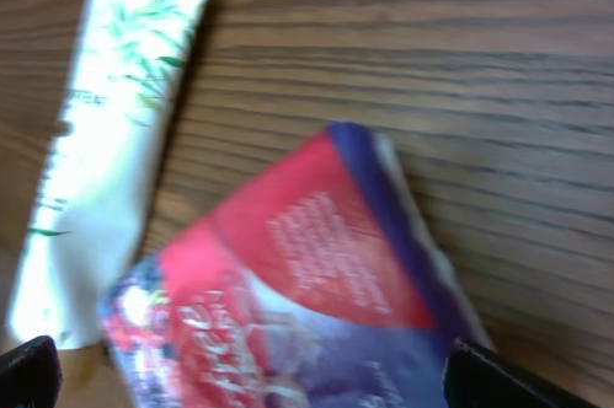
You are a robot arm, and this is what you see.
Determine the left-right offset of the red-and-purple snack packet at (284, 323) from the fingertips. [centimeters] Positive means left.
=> -1.0
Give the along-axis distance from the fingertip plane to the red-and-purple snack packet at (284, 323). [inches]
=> 0.8
